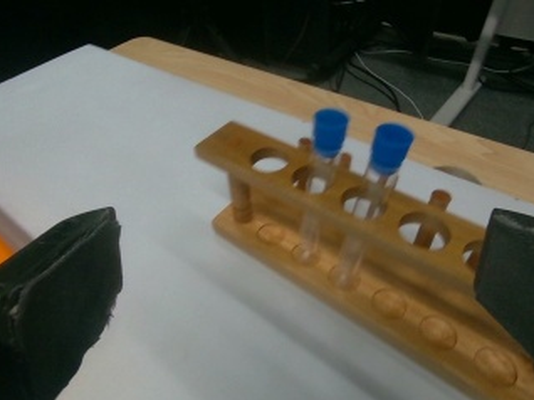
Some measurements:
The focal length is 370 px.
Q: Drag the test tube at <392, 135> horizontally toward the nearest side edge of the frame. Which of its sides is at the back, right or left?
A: Left
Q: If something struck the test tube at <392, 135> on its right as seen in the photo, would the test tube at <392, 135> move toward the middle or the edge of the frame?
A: The middle
